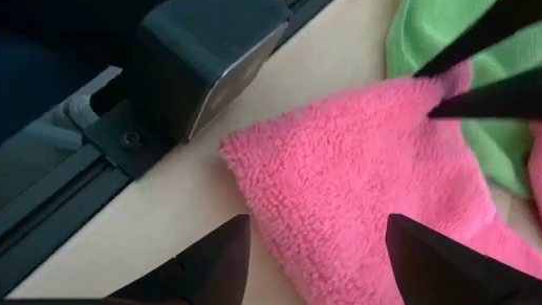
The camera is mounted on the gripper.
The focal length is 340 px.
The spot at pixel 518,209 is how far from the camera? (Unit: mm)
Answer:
Somewhere near 246 millimetres.
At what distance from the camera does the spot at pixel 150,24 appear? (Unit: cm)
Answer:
It's about 9.2 centimetres away.
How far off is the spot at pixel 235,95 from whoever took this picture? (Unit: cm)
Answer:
It's about 13.9 centimetres away.
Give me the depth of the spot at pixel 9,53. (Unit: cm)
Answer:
It's 12.4 centimetres away.
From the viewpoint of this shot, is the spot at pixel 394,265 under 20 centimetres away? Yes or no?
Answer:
yes
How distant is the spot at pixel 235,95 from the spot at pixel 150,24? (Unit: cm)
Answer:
My estimate is 5.1 centimetres.
